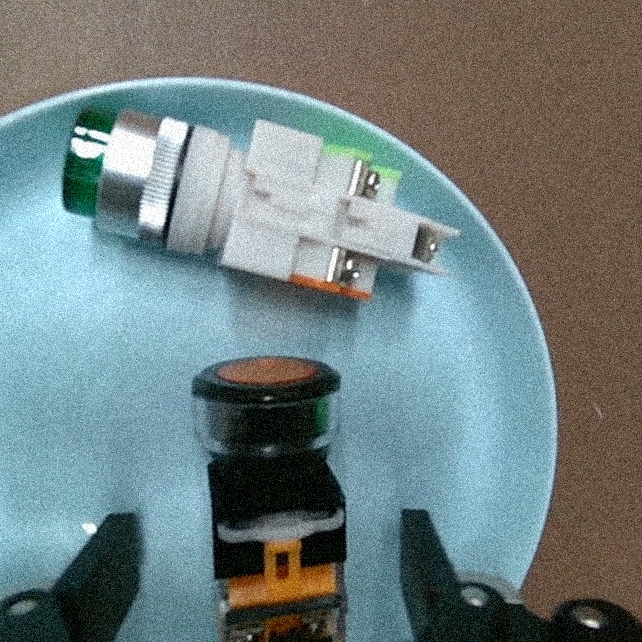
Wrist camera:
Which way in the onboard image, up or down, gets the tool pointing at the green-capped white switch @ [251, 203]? Up
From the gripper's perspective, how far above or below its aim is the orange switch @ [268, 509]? 0.024 m up
